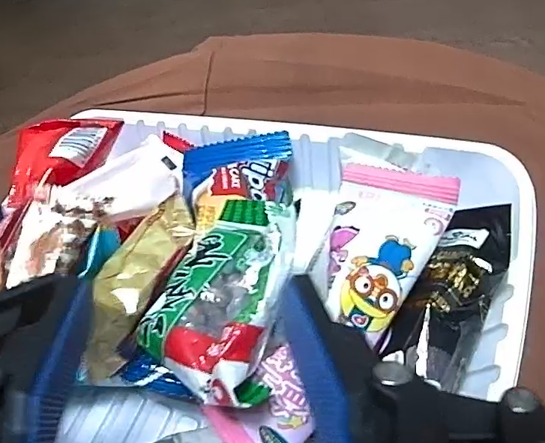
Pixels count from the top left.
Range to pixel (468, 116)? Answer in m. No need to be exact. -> 0.23 m
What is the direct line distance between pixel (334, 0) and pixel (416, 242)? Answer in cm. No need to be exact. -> 115 cm
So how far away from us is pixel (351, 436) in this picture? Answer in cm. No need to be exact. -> 7 cm
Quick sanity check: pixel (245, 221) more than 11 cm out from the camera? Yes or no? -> yes
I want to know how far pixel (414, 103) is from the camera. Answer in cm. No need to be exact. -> 24 cm
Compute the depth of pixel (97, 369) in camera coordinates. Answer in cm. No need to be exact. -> 16 cm
